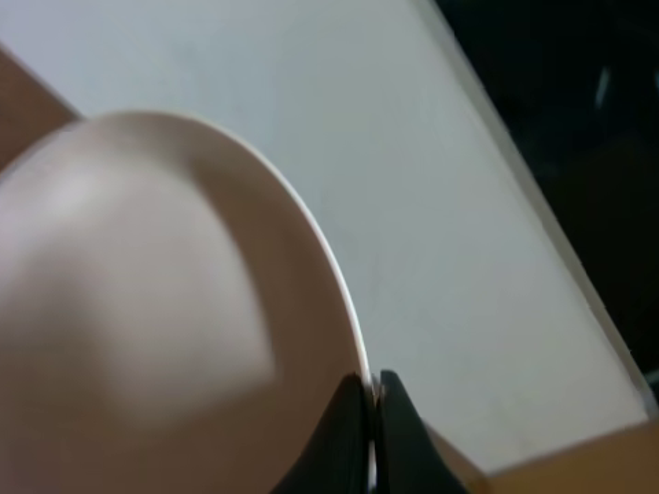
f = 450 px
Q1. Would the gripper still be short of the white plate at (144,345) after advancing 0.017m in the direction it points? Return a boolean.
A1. true

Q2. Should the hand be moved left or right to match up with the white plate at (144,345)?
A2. That's left.

